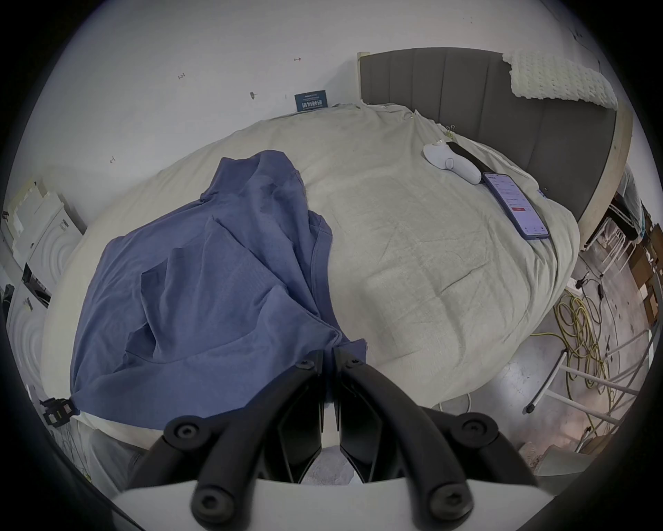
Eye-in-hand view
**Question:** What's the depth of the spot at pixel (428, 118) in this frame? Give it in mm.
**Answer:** 477 millimetres.

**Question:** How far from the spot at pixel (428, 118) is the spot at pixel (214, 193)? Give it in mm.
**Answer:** 662 millimetres.

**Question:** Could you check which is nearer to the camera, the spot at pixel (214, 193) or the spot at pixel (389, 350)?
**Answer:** The spot at pixel (389, 350).

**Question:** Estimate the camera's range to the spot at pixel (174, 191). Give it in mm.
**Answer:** 417 millimetres.

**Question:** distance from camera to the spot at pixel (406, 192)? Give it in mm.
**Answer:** 281 millimetres.

